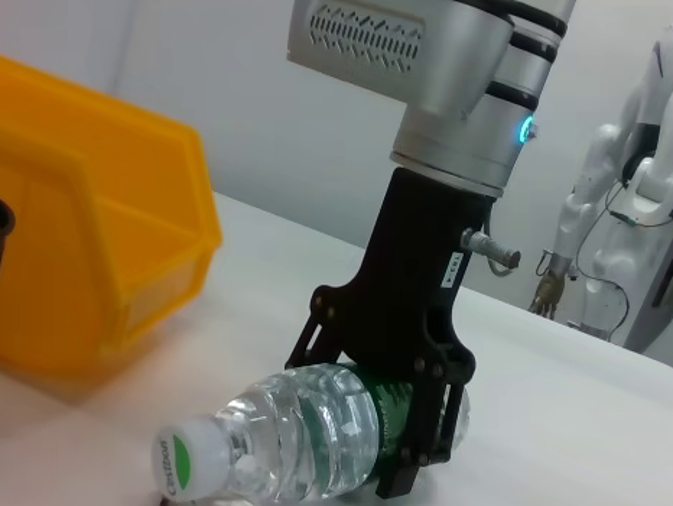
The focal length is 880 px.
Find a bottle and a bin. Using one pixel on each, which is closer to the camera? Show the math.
Bottle: at (302, 432), depth ~ 36.7 cm
Bin: at (57, 250), depth ~ 41.8 cm
Comparison: 36.7 < 41.8
Closer to the camera: bottle
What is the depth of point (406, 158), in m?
0.41
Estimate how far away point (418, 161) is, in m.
0.40
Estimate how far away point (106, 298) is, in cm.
41.5
